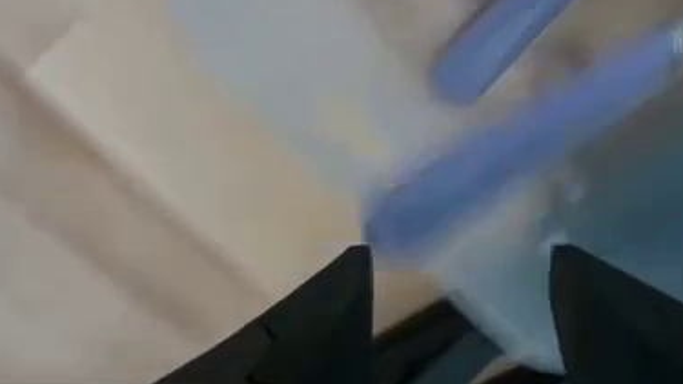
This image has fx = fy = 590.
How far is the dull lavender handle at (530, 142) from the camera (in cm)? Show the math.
Real size ≈ 2.1 cm
Edge pixels: (514, 115), (546, 166)
Apparent size = √((546 − 514)² + (166 − 115)²) = 60 px
Depth = focal length × real size ÷ apparent size = 590 × 2.1 ÷ 60 = 20.6 cm
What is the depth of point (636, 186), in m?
0.204
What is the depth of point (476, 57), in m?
0.188
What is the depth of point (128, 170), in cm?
21.1
